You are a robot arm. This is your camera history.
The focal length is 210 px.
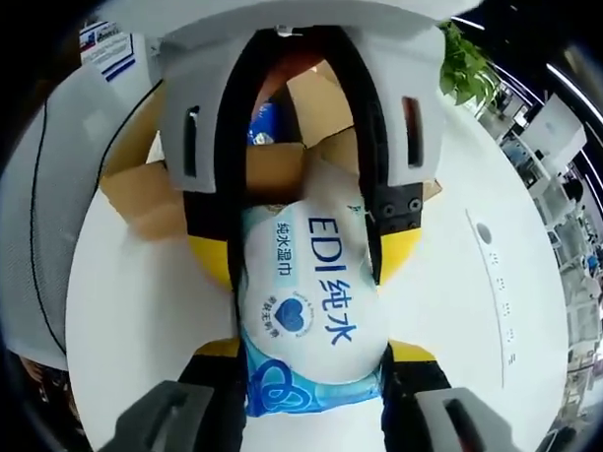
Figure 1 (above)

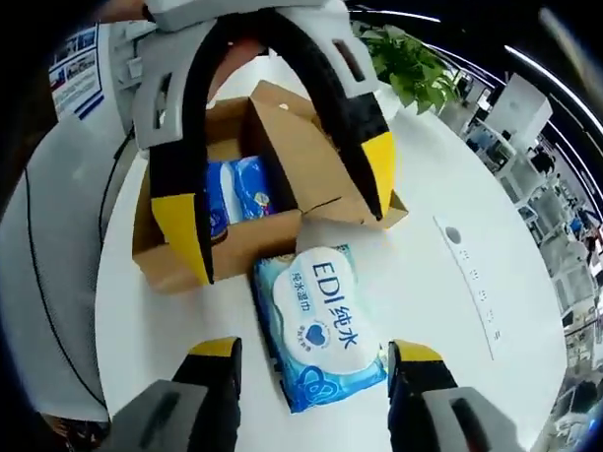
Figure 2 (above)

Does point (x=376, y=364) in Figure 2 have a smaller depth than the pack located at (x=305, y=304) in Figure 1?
No.
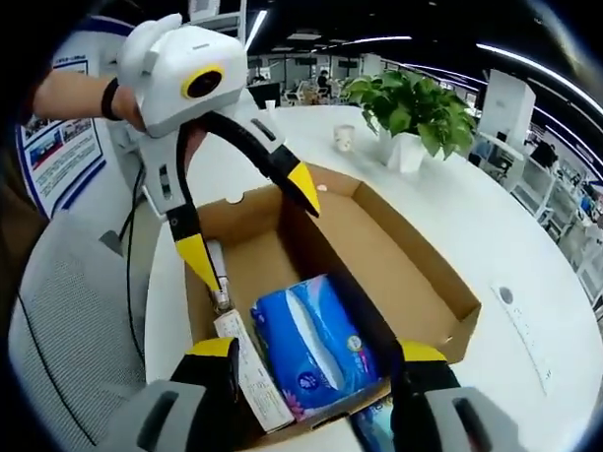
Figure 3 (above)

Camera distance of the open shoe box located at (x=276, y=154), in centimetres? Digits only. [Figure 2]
22.0
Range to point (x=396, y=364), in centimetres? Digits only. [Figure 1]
6.7
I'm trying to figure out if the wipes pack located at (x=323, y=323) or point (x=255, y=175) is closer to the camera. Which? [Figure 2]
wipes pack located at (x=323, y=323)
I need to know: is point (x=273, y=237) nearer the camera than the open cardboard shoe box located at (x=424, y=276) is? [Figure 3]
No.
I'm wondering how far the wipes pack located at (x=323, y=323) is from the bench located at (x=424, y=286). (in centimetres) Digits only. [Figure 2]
18.4
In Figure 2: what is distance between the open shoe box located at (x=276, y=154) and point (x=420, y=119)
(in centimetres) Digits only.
78.6
